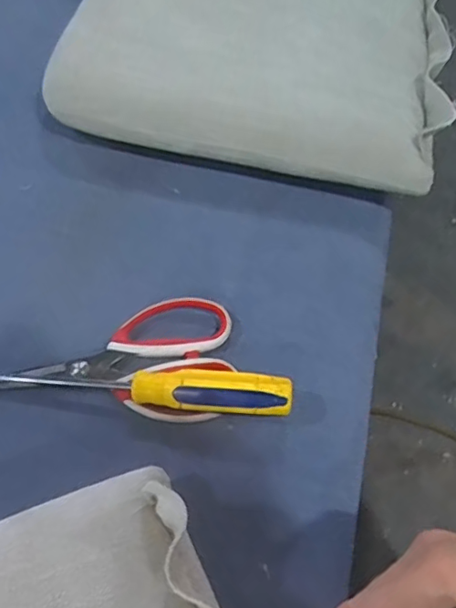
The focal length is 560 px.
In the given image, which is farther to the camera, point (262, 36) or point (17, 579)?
point (262, 36)

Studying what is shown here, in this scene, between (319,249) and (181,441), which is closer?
(181,441)

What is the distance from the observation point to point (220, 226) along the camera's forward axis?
1.655 ft

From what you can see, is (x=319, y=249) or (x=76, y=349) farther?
(x=319, y=249)

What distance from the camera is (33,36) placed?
0.626 metres

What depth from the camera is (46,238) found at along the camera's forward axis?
0.494 m

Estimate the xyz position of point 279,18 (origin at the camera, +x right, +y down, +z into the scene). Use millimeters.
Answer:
(53, -294, 579)

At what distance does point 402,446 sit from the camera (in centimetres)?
111.5

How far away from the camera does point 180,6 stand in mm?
566

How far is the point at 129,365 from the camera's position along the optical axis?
42.6 centimetres

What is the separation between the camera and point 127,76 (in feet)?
1.729

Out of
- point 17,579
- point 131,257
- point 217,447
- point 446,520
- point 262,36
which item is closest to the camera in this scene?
point 17,579

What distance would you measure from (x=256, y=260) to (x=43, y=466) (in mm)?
234

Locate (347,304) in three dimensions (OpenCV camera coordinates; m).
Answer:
(0.105, 0.000, 0.487)

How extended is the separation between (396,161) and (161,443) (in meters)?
0.319

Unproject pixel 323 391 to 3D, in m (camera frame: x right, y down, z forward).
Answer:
(0.075, 0.069, 0.438)

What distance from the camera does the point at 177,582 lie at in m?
0.321

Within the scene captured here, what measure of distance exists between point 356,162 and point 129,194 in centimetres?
20.8

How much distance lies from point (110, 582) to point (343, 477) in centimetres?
18.3

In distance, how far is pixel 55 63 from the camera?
0.543 metres

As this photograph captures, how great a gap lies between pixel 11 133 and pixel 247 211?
232 millimetres

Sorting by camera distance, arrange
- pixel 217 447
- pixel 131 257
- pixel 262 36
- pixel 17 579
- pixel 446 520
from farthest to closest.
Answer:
pixel 446 520
pixel 262 36
pixel 131 257
pixel 217 447
pixel 17 579
